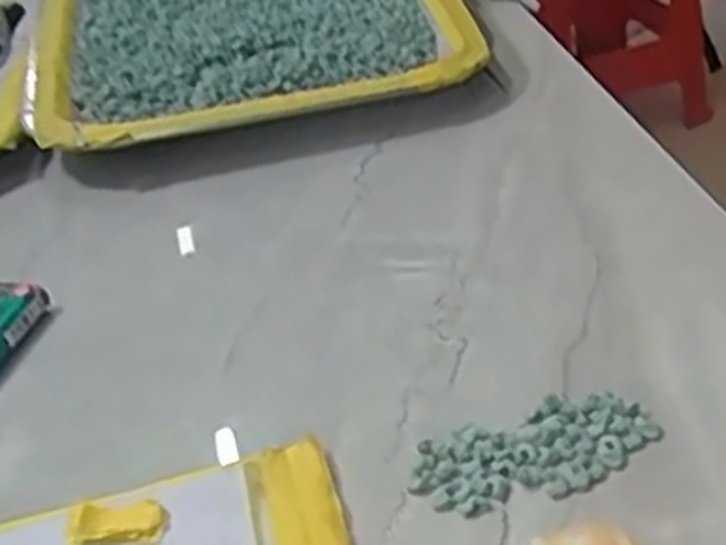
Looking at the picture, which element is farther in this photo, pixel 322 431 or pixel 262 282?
pixel 262 282

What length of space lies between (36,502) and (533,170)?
0.212m

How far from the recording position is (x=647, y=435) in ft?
0.932

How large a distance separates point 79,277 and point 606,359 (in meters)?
0.190

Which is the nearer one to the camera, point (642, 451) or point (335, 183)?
point (642, 451)

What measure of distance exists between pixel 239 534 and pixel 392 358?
7.9 cm

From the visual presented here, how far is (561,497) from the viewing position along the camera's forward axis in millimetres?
272

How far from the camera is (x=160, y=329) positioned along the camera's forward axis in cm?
36.2

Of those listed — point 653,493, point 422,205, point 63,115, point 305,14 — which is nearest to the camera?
point 653,493

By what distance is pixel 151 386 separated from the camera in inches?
13.35

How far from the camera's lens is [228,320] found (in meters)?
0.363

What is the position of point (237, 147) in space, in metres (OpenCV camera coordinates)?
(-0.048, -0.048, 0.435)

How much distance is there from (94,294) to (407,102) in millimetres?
147

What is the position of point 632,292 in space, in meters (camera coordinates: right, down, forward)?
(0.084, 0.006, 0.341)

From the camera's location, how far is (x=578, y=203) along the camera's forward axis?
0.385 meters

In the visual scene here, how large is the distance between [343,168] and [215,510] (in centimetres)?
18.3

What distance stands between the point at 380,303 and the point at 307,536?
0.337ft

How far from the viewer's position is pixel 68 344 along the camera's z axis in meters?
0.362

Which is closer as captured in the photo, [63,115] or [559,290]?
[559,290]

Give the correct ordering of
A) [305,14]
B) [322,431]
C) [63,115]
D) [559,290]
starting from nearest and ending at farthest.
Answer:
[322,431], [559,290], [63,115], [305,14]

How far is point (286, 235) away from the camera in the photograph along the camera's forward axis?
396mm

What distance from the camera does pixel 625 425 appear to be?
286 mm

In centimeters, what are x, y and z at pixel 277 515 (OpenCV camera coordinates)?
(-2.1, 6.0, 27.4)
